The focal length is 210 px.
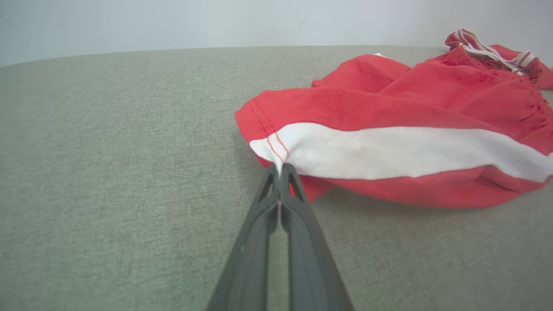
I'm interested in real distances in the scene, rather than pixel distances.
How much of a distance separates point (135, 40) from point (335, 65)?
1.446 ft

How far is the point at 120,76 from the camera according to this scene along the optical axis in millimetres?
250

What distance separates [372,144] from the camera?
0.467 feet

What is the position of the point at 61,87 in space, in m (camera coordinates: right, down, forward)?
(-0.253, -0.093, 0.232)

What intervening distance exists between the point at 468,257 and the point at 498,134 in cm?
9.1

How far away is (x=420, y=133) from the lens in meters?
0.145

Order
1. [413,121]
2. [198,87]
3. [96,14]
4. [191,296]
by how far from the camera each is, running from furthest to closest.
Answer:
[96,14], [198,87], [413,121], [191,296]

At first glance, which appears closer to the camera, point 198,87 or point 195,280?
point 195,280

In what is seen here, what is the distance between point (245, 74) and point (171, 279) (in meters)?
0.235

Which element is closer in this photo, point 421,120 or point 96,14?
point 421,120

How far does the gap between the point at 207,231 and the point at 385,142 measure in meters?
0.133

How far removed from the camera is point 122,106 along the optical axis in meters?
0.206

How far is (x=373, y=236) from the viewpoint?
143 millimetres

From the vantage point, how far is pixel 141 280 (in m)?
0.115

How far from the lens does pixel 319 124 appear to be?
148 millimetres

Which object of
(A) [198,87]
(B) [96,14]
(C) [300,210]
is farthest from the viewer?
(B) [96,14]

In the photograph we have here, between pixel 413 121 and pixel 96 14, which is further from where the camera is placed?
pixel 96 14

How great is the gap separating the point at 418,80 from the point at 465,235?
14.7cm

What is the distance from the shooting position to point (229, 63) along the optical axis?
0.950ft

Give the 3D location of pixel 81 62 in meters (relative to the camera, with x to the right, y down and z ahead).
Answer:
(-0.276, -0.146, 0.281)

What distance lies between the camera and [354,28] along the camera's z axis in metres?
0.546

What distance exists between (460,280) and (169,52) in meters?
0.416

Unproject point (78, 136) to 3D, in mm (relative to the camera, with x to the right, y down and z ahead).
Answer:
(-173, -26, 177)
